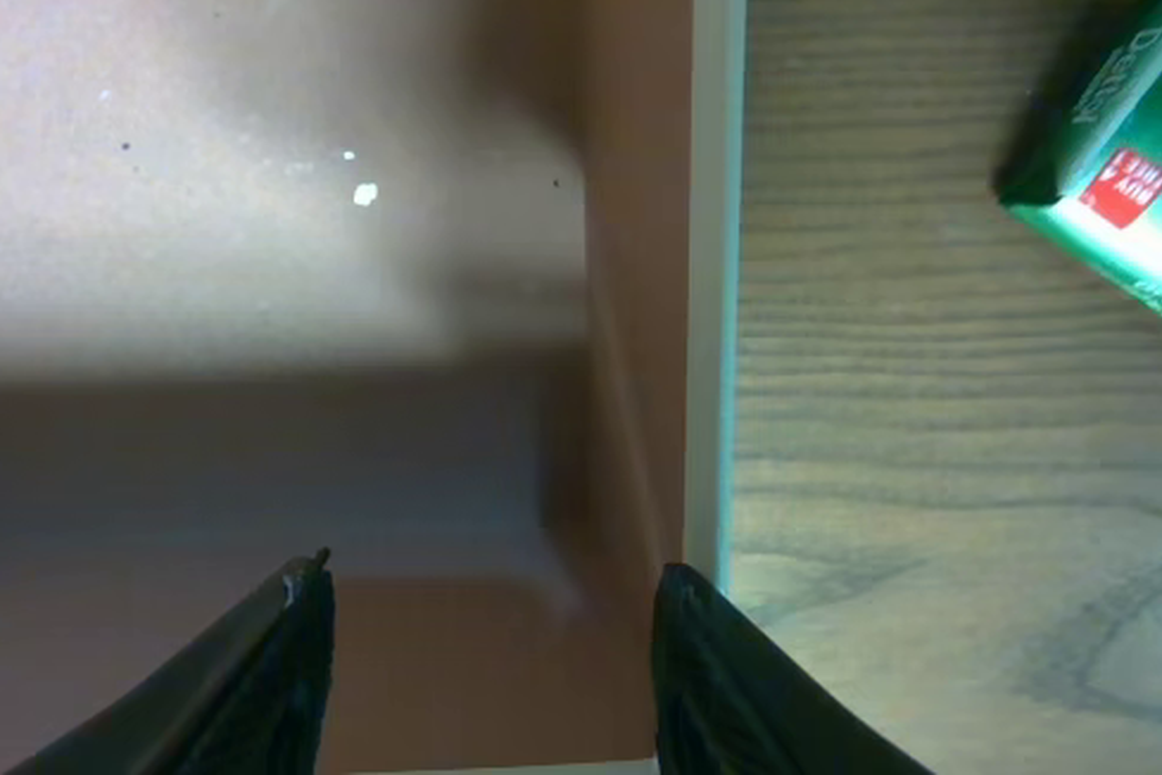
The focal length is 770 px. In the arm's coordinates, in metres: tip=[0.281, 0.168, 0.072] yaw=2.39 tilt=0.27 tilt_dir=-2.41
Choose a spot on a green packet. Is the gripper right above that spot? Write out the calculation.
Green packet: pixel (1127, 184)
Going straight down, the gripper lands at: (477, 433)
Gap right in the image: about 0.123 m
Gap up in the image: about 0.057 m
Image right, in the arm's axes = (cos(yaw), sin(yaw)) = (cos(2.39), sin(2.39)) = (-0.731, 0.683)
Image up, in the arm's axes = (-sin(yaw), cos(yaw)) = (-0.683, -0.731)
Move = gap right * image right + gap up * image up = 0.123 * (-0.731, 0.683) + 0.057 * (-0.683, -0.731) = (-0.129, 0.042) m
Goal = tip + move = (0.281, 0.168) + (-0.129, 0.042) = (0.152, 0.210) m
Distance to move = sqrt((-0.129)^2 + 0.042^2) = 0.136 m
Lined up (within 0.02 m)? 0.136 >= 0.02, so no
